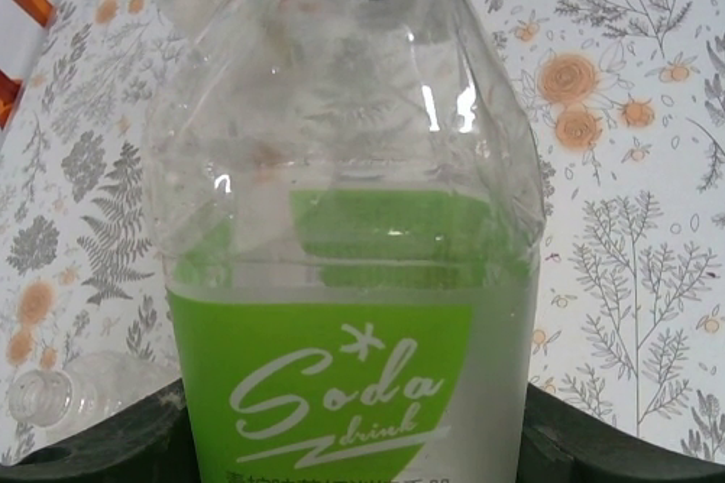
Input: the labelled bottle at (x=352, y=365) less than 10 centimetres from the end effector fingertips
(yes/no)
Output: yes
